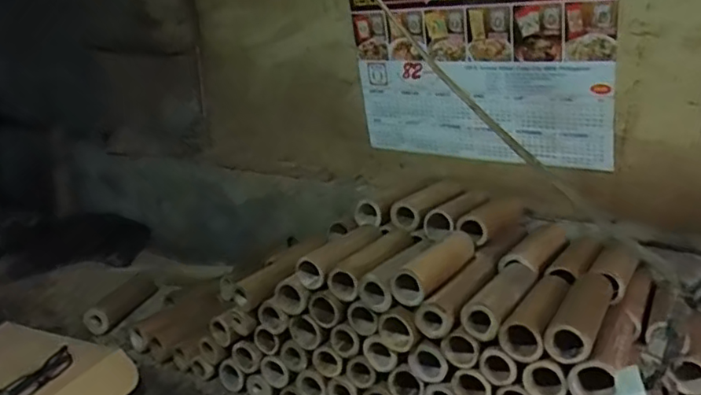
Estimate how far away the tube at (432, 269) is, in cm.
84.9
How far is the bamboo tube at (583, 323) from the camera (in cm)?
75.9
